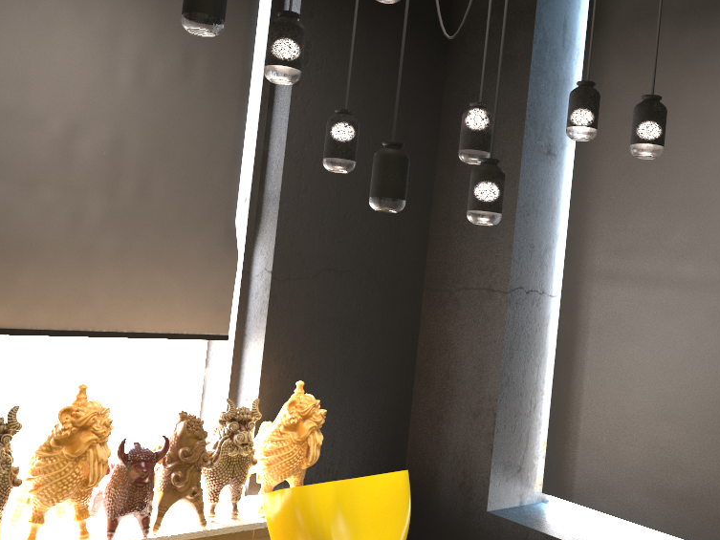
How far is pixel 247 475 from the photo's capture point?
4.03 meters

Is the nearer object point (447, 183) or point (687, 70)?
point (687, 70)

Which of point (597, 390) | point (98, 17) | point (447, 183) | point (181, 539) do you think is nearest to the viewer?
point (181, 539)

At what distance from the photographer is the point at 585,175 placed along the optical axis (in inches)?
190

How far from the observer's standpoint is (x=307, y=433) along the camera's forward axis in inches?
160

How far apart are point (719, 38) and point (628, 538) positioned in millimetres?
2641

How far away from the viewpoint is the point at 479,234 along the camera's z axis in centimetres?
486

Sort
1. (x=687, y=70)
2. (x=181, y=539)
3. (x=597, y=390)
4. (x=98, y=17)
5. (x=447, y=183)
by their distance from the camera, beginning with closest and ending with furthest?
(x=181, y=539) → (x=98, y=17) → (x=687, y=70) → (x=597, y=390) → (x=447, y=183)

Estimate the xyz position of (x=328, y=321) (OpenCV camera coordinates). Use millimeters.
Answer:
(-173, 287, 4746)

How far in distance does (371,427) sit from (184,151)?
1.92 m

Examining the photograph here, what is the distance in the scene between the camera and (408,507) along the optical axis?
372 cm

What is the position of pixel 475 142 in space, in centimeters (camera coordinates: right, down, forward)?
(44, -48, 318)

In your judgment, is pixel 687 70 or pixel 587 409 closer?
pixel 687 70

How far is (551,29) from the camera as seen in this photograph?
475cm

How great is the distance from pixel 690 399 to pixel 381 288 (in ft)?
5.94

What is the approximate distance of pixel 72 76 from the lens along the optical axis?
13.1 ft

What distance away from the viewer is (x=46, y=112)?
3929 mm

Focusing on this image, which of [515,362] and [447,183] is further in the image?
[447,183]

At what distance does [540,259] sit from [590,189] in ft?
1.62

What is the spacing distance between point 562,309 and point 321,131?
1.73 metres

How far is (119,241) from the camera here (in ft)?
13.7

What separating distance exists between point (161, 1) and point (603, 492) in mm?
3464

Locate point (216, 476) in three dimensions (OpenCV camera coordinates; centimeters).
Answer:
(-65, 94, 394)
